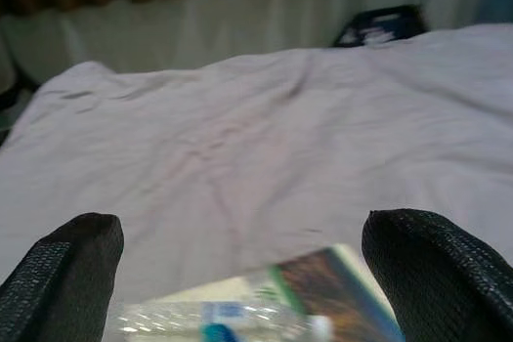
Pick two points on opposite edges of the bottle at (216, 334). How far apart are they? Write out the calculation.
Actual size ≈ 20.6 cm
Edges: (124, 334), (331, 334)
Apparent size = 331 − 124 = 207 px
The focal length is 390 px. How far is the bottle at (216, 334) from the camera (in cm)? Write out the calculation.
Distance from the camera = focal length × actual size / apparent size = 390 × 20.6 / 207 = 38.8 cm
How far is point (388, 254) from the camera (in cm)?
9.1
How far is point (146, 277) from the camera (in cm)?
46.8
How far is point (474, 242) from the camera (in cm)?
7.2
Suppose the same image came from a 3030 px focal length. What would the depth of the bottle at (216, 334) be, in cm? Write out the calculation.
Distance from the camera = focal length × actual size / apparent size = 3030 × 20.6 / 207 = 301.5 cm
